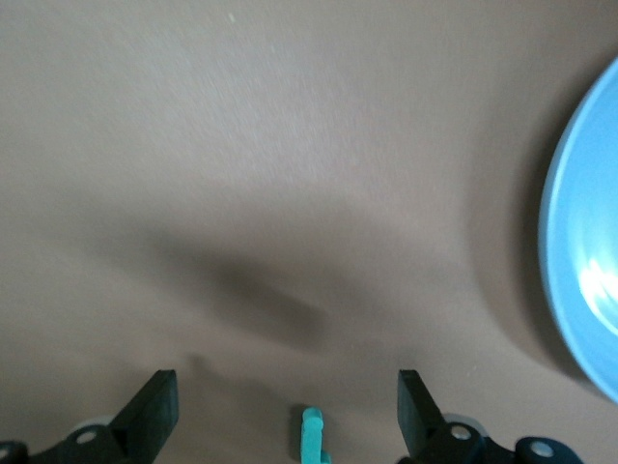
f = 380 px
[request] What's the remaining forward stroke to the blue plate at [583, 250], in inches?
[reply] 0.6 in
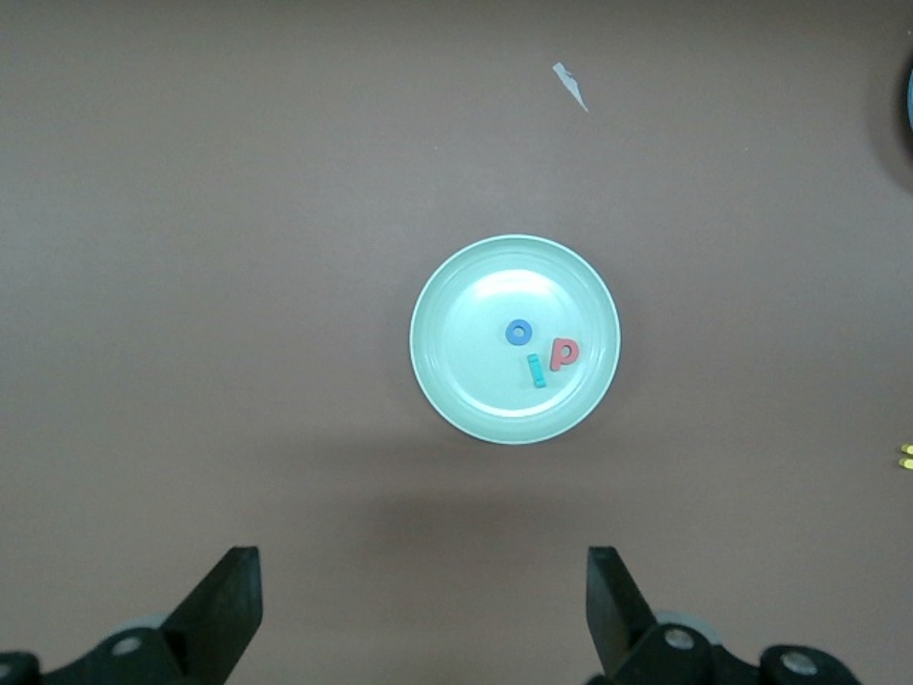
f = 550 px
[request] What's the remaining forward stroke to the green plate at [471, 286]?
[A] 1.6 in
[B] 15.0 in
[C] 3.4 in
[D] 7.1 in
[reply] B
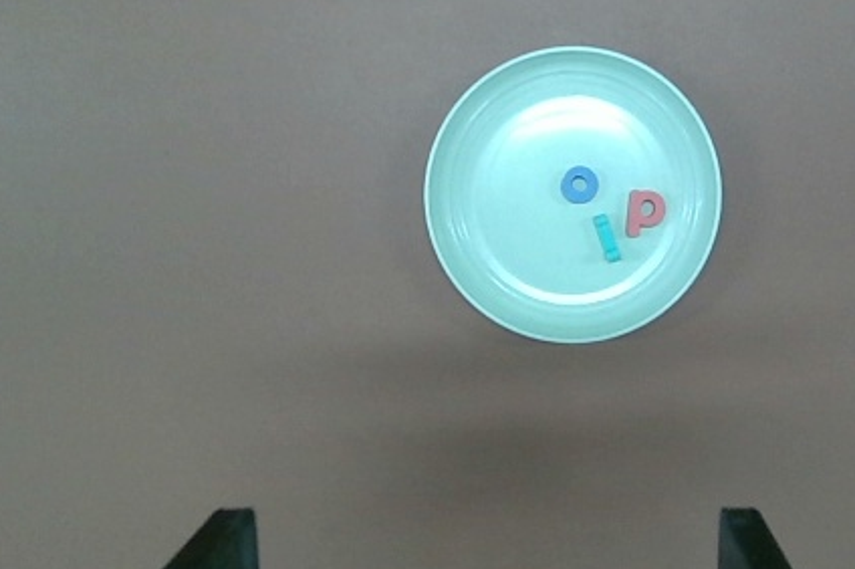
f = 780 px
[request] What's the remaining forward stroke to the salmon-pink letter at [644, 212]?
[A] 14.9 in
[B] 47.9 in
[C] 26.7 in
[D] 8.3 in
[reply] A
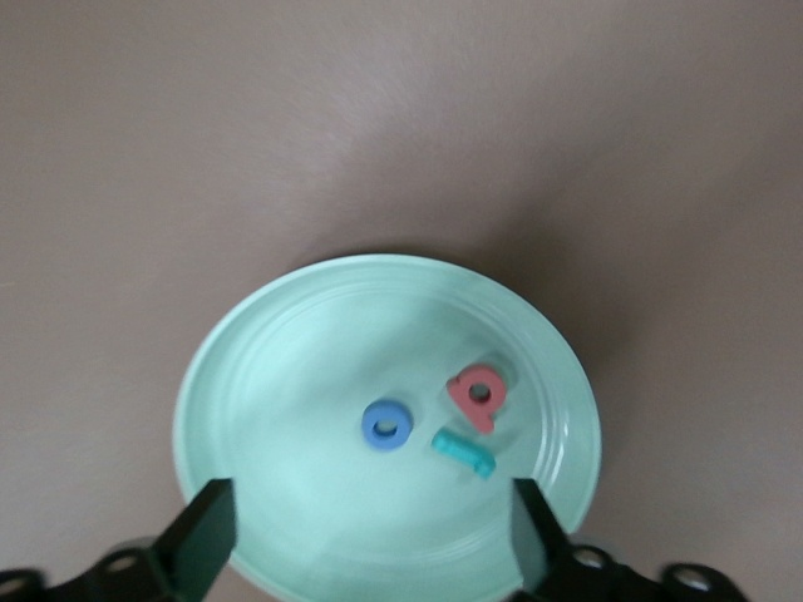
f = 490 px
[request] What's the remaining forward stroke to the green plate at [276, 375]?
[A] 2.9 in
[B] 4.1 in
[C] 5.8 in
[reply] A
